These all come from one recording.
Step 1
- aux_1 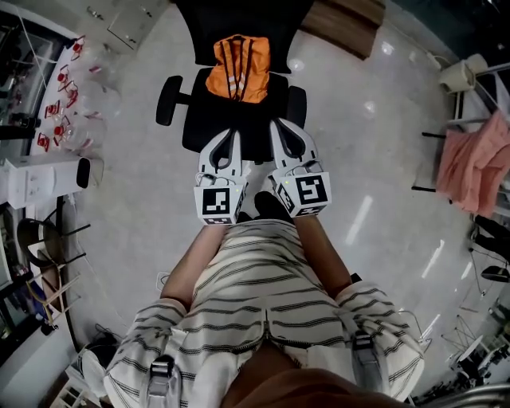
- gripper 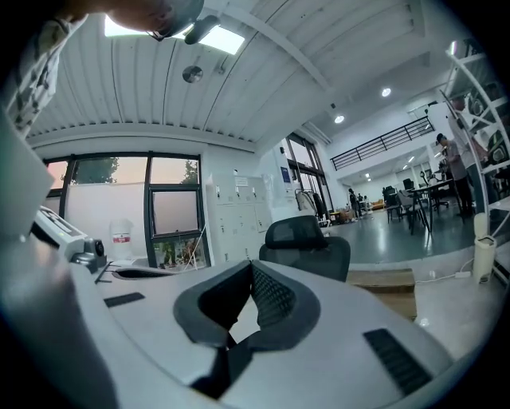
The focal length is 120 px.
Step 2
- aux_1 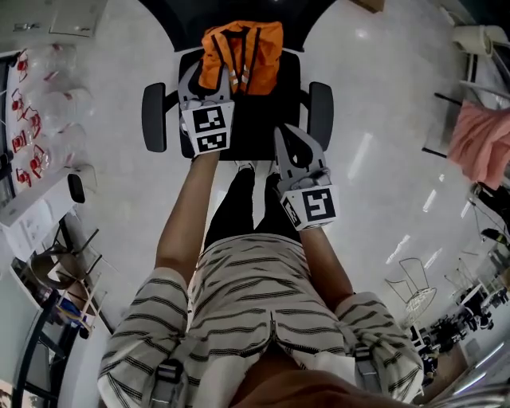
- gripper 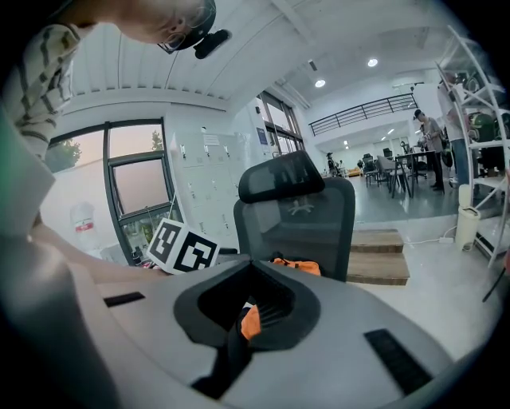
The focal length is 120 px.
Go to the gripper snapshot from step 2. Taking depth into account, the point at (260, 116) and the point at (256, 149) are 1.15 meters apart.
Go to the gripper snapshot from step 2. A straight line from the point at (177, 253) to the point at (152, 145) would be 2.22 meters long.
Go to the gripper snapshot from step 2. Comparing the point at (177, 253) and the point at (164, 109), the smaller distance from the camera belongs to the point at (177, 253).
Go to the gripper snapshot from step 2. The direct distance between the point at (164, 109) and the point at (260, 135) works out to 2.08 meters.
